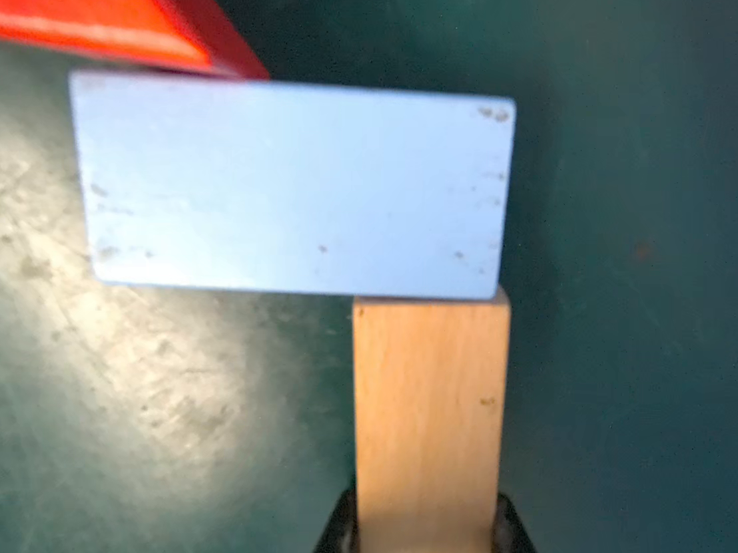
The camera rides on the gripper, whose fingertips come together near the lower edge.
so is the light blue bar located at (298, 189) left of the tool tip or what yes
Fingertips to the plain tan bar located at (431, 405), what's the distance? The straight-line distance between the gripper tips and the plain tan bar located at (431, 405) is 3.8 cm.
